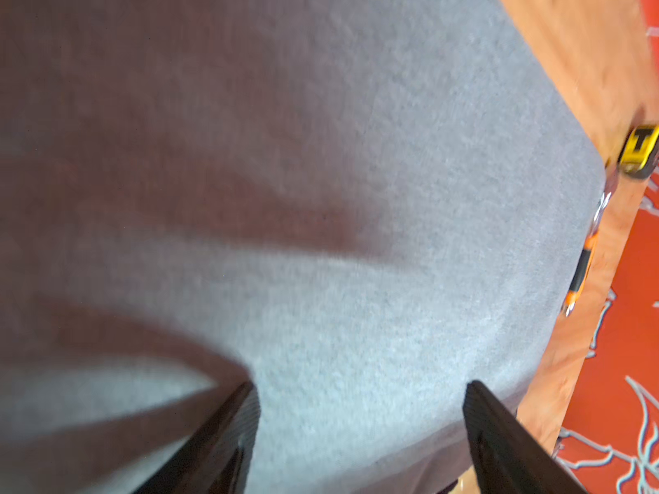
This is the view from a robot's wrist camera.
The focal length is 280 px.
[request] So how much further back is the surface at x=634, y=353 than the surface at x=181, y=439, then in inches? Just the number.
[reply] 18.1
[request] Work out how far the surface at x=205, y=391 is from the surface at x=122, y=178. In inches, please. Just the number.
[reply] 2.5
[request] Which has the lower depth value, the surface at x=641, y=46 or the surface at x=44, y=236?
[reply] surface at x=44, y=236
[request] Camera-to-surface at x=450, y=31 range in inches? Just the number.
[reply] 4.3
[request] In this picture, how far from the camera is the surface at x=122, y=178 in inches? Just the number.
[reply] 3.0
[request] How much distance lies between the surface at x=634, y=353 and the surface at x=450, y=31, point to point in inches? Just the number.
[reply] 32.8
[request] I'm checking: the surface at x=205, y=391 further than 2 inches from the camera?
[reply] yes
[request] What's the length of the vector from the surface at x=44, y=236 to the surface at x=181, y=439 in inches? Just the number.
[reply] 2.7
